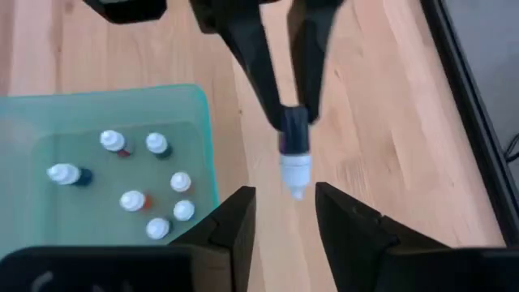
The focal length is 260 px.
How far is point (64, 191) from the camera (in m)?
0.252
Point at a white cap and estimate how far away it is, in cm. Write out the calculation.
Pixel: (184, 207)
Opposite edges: (184, 200), (184, 221)
Size in the image = 221 − 200 = 21 px
Physical size ≈ 1.9 cm
Depth = focal length × physical size / size in the image = 260 × 1.9 / 21 = 23.5 cm
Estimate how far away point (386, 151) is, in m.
0.322
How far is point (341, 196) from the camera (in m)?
0.089
